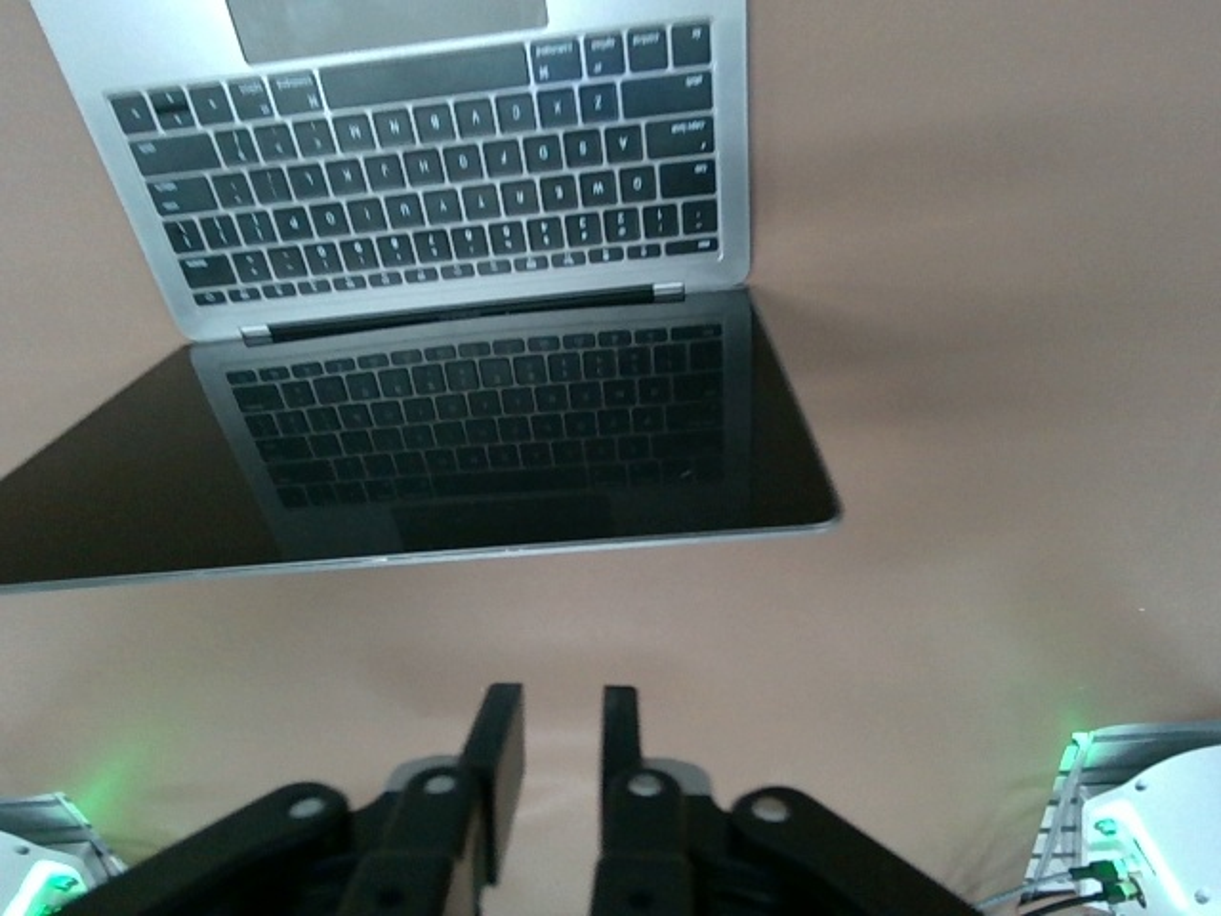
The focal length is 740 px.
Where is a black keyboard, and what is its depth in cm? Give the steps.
Position in the image: (554, 153)
Endpoints: (151, 197), (714, 135)
Apparent span = √((714 - 151)² + (197 - 135)²) = 566 px
True span ≈ 27.1 cm
Depth = focal length × true span / apparent span = 740 × 27.1 / 566 = 35.4 cm
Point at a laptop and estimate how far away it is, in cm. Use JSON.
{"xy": [443, 233], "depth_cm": 36.2}
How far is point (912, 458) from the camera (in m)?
0.43
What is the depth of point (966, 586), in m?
0.49
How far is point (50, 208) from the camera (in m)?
0.36
